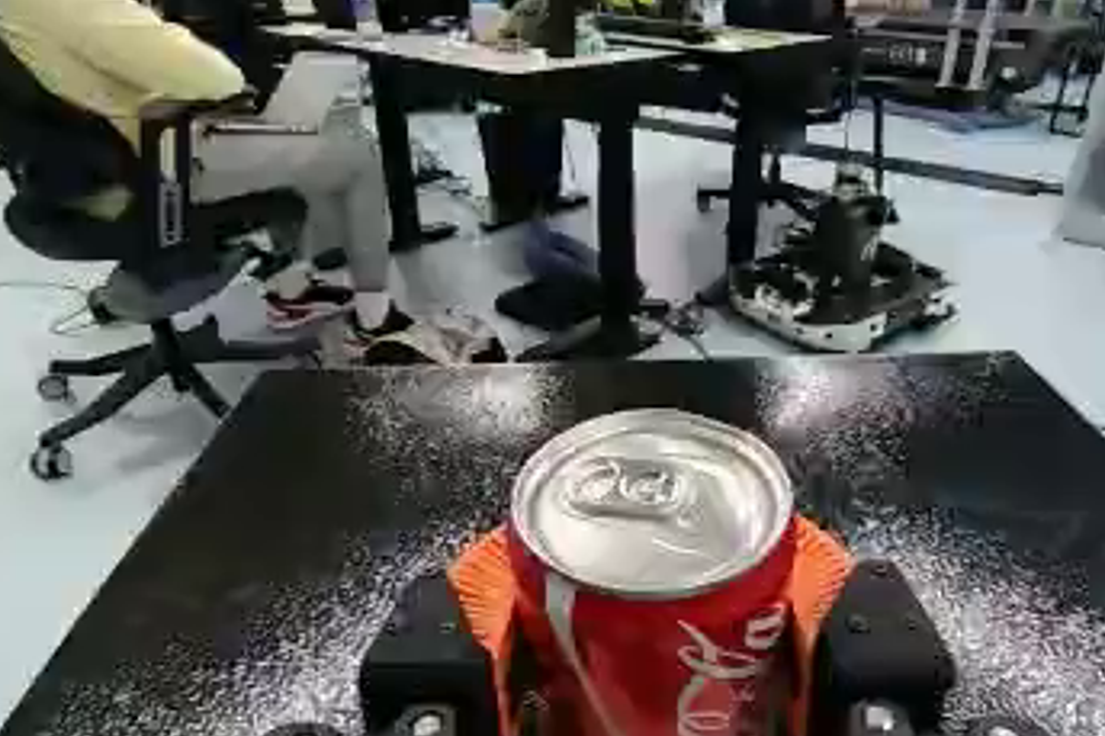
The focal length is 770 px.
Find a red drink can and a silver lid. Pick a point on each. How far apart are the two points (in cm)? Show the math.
Red drink can: pixel (672, 711), depth ≈ 14.7 cm
Silver lid: pixel (621, 496), depth ≈ 15.0 cm
Gap across the image ≈ 4.2 cm
Depth gap = 15.0 − 14.7 = 0.3 cm
Straight-line distance = √(gap across the image² + depth gap²) = √(4.2² + 0.3²) = 4.2 cm
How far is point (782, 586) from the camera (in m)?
0.148
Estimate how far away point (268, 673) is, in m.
0.253
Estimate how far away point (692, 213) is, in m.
3.431
